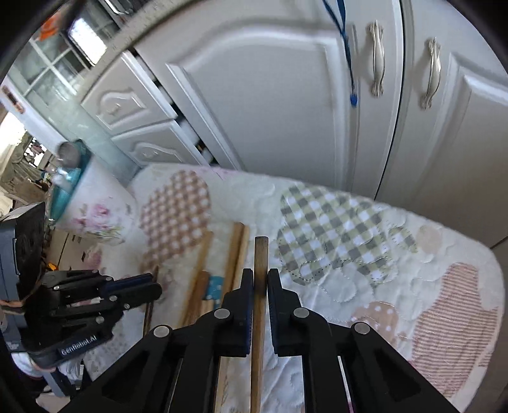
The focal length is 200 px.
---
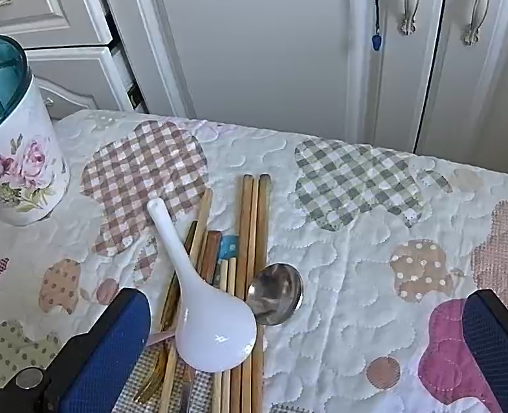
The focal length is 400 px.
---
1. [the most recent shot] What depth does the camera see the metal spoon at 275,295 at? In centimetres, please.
About 23.9 centimetres from the camera.
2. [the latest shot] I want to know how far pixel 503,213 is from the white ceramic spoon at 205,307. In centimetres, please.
Close to 23.8 centimetres.
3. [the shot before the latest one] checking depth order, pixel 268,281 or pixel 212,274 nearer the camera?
Pixel 268,281 sits closer.
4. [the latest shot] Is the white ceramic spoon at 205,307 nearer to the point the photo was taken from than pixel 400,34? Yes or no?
yes
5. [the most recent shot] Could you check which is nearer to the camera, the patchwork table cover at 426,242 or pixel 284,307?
That would be pixel 284,307.
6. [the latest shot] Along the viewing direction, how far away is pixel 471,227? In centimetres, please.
Close to 27.3 centimetres.
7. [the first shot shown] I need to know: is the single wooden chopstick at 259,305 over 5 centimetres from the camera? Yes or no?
yes
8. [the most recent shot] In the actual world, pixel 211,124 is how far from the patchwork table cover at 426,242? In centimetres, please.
It's about 22.4 centimetres.
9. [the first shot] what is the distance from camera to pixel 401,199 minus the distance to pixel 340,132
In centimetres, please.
6.6 centimetres behind.
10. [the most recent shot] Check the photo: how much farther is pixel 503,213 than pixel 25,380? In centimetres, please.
Around 20.1 centimetres deeper.
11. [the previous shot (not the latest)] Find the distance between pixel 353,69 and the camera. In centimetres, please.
Roughly 16.7 centimetres.
